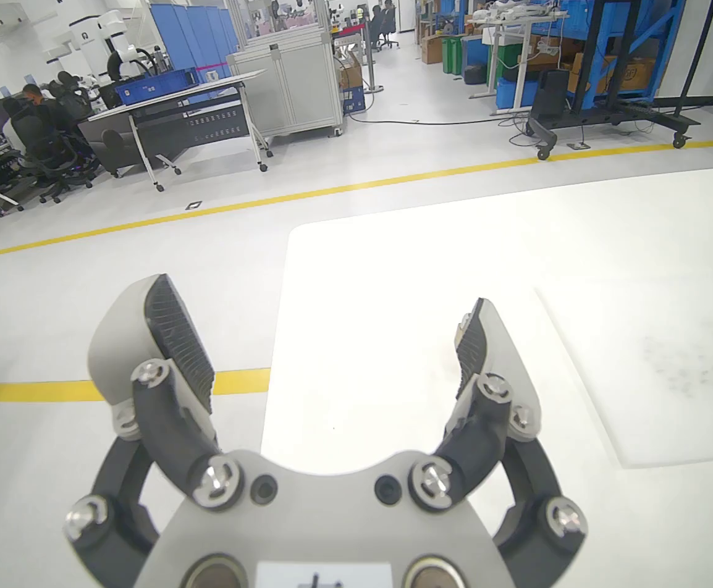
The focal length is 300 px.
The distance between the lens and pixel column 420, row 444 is 26 centimetres.
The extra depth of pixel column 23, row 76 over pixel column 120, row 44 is 63 centimetres.
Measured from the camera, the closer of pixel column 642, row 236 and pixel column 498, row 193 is pixel column 642, row 236.
